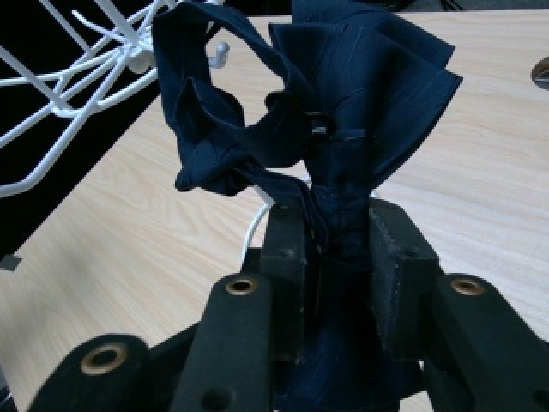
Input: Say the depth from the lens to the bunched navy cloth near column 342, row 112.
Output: about 0.090 m
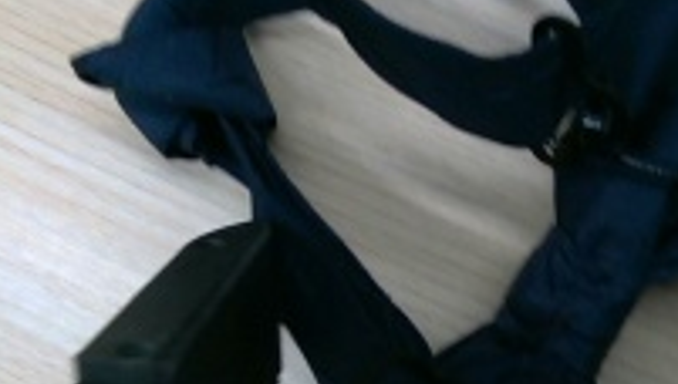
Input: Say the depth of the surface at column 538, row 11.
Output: about 0.114 m
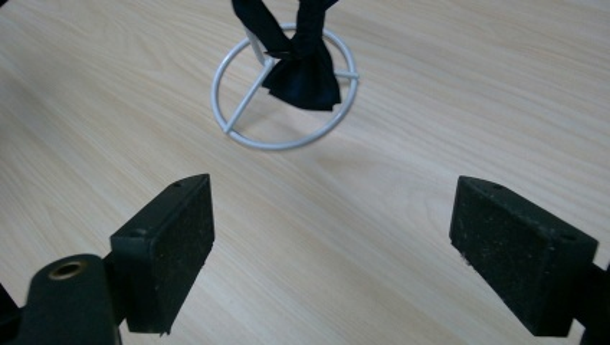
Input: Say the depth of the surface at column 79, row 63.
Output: about 0.356 m
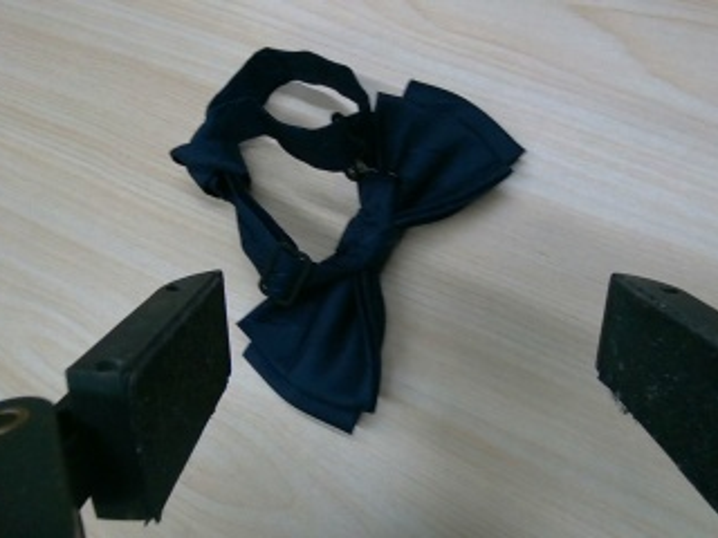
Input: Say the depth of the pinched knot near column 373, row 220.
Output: about 0.157 m
